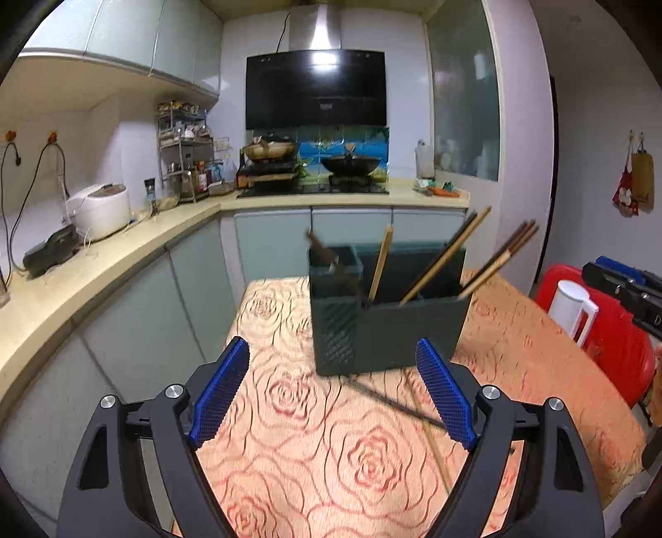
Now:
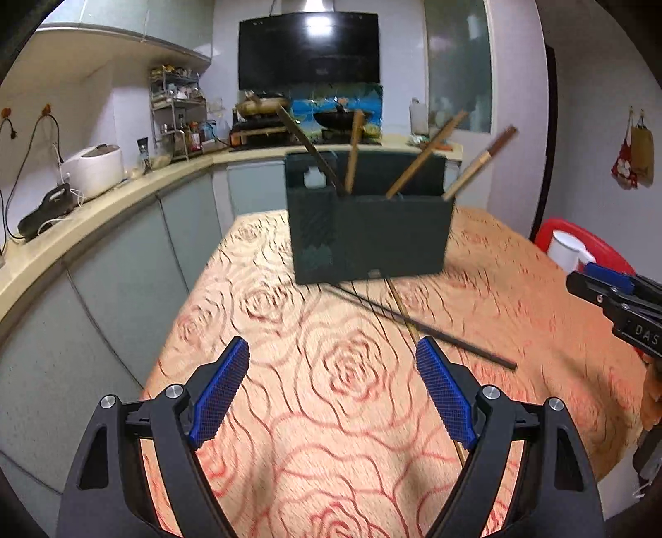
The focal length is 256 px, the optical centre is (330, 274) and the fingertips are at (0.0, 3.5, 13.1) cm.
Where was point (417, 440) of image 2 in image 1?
[427, 519]
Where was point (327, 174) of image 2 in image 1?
[353, 286]
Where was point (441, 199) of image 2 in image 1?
[459, 298]
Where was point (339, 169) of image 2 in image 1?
[364, 282]
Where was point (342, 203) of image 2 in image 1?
[366, 311]
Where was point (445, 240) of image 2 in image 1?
[459, 332]
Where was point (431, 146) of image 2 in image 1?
[453, 246]
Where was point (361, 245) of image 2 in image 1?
[381, 344]
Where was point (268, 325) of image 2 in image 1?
[294, 420]
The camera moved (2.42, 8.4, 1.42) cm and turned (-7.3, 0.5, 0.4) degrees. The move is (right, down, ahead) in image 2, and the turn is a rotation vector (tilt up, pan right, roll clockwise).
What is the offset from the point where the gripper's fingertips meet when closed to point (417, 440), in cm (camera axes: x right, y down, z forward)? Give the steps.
Same point in image 1: (427, 519)
Lens distortion: too large to triangulate
Estimated depth ≈ 15.8 cm
Right of the camera ≈ 6.7 cm
Down from the camera ≈ 12.8 cm
Offset = (right, down, depth) - fingertips = (6.7, 12.8, 15.8) - (0.0, 3.5, 13.1) = (6.7, 9.3, 2.7) cm
Between the fingers? no
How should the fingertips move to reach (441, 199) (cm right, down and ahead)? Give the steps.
Same point in image 1: (459, 298)
Lens distortion: too large to triangulate
Estimated depth ≈ 28.3 cm
Right of the camera ≈ 13.6 cm
Down from the camera ≈ -9.2 cm
Offset = (right, down, depth) - fingertips = (13.6, -9.2, 28.3) - (0.0, 3.5, 13.1) = (13.6, -12.7, 15.2) cm
Between the fingers? no
